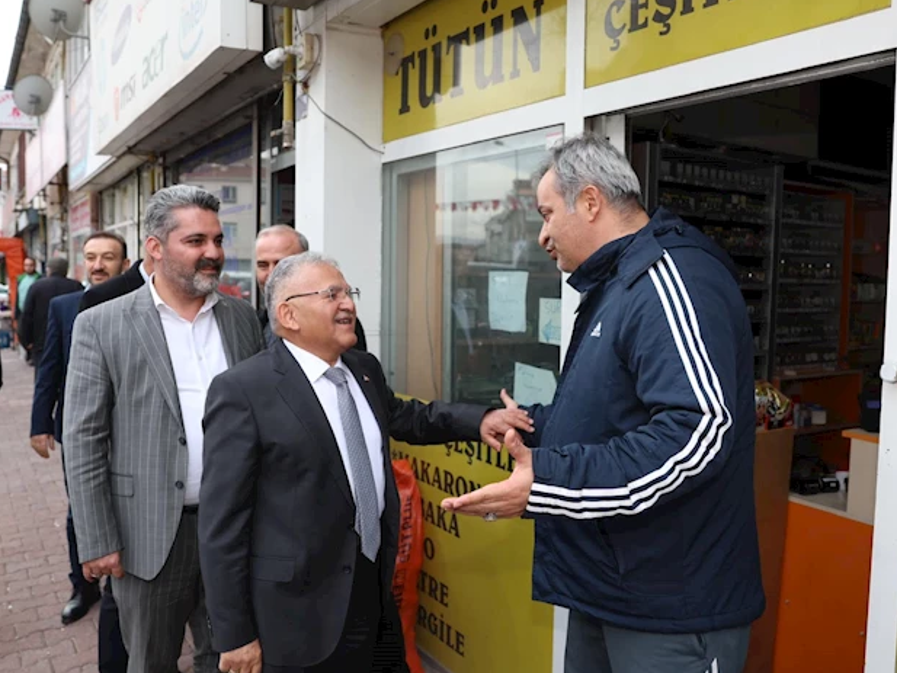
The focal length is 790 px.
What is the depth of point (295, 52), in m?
4.441
